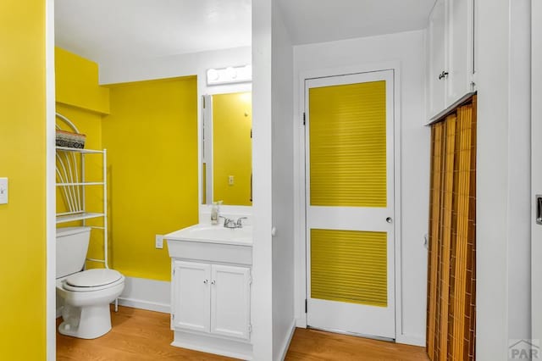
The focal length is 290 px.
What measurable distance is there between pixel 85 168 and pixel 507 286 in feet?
11.1

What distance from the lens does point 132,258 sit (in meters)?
3.00

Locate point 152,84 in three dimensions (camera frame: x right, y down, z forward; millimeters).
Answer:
(-1189, -968, 2893)

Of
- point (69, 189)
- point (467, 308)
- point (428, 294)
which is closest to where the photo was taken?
point (467, 308)

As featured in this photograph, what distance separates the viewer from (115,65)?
9.42 feet

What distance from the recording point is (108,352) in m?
2.11

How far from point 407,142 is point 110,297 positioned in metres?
2.65

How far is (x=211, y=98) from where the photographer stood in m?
2.60

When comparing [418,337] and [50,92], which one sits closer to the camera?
[50,92]

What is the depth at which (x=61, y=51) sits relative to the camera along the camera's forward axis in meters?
2.57

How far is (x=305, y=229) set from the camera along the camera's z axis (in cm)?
244

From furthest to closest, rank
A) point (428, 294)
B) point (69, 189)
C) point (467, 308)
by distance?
point (69, 189) > point (428, 294) > point (467, 308)

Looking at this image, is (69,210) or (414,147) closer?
(414,147)

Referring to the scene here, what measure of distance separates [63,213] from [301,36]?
8.70 ft

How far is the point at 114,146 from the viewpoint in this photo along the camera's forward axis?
120 inches

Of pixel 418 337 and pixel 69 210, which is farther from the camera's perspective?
pixel 69 210

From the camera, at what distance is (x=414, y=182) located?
86.5 inches

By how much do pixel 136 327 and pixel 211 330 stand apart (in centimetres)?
85

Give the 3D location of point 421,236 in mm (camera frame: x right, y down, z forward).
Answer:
(1142, 422, 2184)

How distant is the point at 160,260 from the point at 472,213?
8.73 ft

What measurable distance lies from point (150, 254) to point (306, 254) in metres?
1.61

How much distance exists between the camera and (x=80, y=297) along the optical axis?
7.24 ft

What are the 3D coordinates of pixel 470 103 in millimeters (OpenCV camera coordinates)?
(967, -371, 1393)
